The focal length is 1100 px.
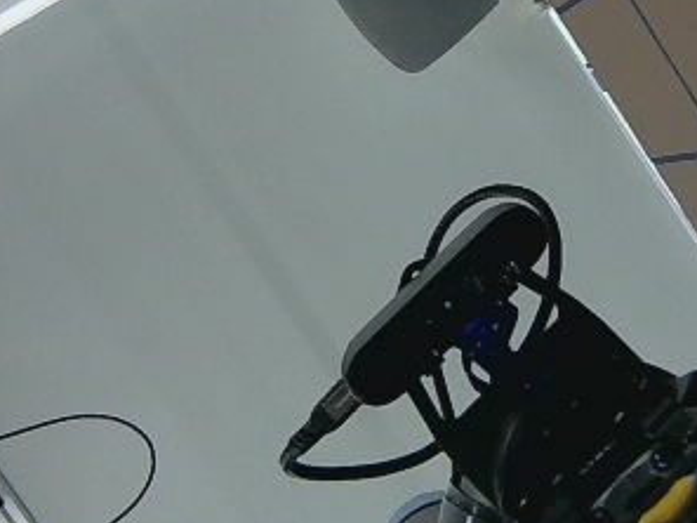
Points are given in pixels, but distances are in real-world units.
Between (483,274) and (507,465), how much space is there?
0.218ft

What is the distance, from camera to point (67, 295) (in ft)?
8.757

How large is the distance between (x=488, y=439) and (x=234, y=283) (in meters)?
2.317

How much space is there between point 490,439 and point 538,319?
0.046 metres

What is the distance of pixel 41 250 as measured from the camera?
104.63 inches

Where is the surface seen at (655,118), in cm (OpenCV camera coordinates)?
(38.8, -17.9, 134.8)

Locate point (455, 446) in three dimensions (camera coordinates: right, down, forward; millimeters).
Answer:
(38, 65, 389)

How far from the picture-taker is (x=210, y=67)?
2.622 meters

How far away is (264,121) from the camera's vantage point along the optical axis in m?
2.635

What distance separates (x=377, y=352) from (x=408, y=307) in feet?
0.061

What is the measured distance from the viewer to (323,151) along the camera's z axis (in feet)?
8.675

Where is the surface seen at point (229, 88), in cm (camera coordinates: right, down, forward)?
(-28.3, -41.4, 262.7)

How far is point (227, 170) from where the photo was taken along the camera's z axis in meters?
2.645

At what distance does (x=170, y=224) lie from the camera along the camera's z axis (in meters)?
2.656

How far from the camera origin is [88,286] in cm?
266.7

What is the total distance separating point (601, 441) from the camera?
1.135ft
